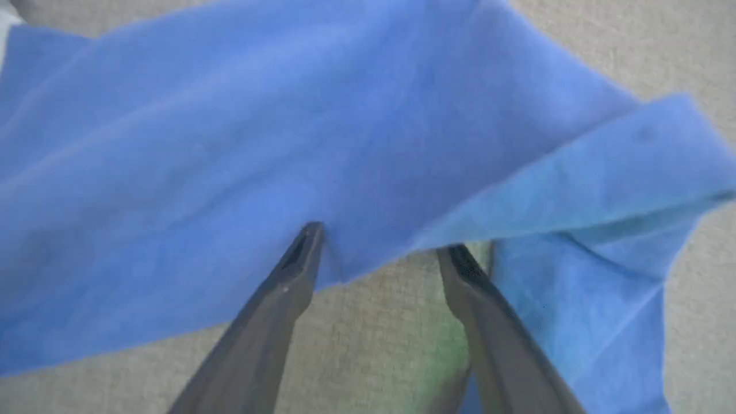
Check whether the distance from the camera to the spot at (548,26) exceeds 2.8 inches. Answer in JSON.
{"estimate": true}
What's the as-the-crow-flies distance from the spot at (674,331) to the spot at (630,301) in inches? Answer in JSON.
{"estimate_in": 1.6}
how far past the spot at (464,254) is the spot at (667,372), depth-wise
[inches] Answer in JSON.
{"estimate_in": 1.0}
Given 3 inches, is the spot at (630,301) nearer the camera than that? Answer in JSON.
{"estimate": false}
Estimate the distance between the camera and the spot at (624,351). [inches] Answer in JSON.
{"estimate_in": 4.3}
Need depth of the spot at (674,331) from the camera. [inches] Answer in JSON.
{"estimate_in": 4.5}
